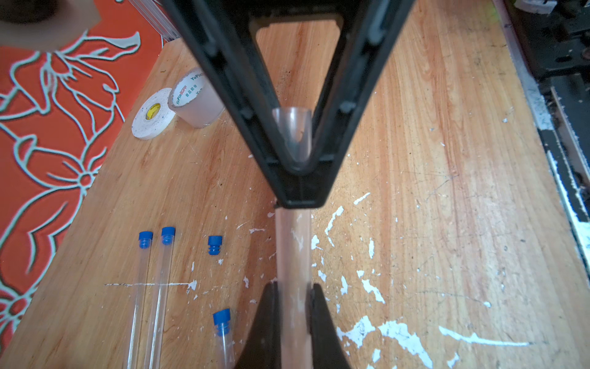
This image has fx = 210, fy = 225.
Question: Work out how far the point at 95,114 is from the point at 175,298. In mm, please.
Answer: It comes to 486 millimetres.

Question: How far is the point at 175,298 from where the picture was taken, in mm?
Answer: It's 252 millimetres away.

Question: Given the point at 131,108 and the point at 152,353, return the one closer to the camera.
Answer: the point at 152,353

